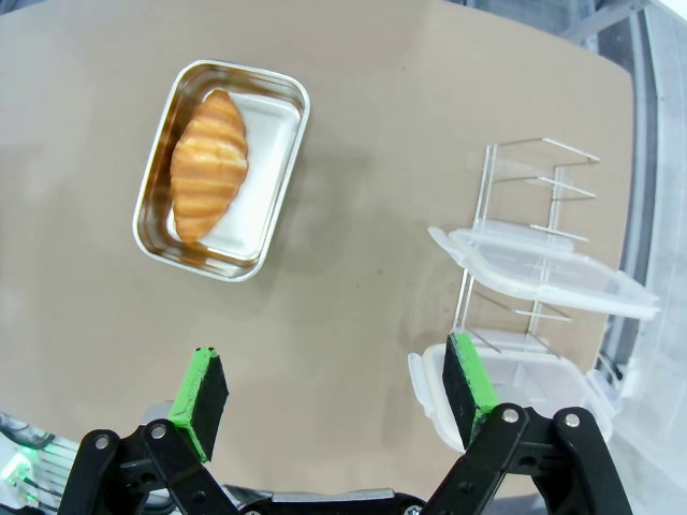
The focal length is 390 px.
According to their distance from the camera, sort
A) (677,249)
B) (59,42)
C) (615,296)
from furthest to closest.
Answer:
(677,249) > (59,42) > (615,296)

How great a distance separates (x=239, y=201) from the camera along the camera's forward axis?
37.1cm

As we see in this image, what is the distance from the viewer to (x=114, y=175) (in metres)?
0.368

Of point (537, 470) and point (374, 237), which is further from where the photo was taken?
point (374, 237)

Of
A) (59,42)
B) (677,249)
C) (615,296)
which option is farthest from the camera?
(677,249)

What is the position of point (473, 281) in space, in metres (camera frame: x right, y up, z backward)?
(0.131, -0.018, -0.390)

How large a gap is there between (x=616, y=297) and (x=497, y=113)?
0.751ft

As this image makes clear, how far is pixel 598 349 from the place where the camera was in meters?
0.412

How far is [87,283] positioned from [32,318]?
11.6 centimetres

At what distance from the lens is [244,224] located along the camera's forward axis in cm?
37.3

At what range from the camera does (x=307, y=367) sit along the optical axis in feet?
1.283

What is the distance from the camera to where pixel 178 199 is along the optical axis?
1.037 feet

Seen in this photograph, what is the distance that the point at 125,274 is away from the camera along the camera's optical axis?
1.242ft

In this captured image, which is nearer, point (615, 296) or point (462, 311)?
point (615, 296)

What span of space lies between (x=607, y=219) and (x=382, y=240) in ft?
0.917

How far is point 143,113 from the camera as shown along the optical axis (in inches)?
14.25

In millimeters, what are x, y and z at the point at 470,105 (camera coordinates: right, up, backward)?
(130, 168, -375)

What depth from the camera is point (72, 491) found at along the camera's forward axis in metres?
0.063

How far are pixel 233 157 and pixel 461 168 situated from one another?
0.226 metres

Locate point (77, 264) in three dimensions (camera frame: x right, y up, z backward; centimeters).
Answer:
(-31.3, 0.0, -37.7)

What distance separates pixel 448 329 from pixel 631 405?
148.4cm

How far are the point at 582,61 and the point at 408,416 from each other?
1.560 feet

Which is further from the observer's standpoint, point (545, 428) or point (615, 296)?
point (615, 296)
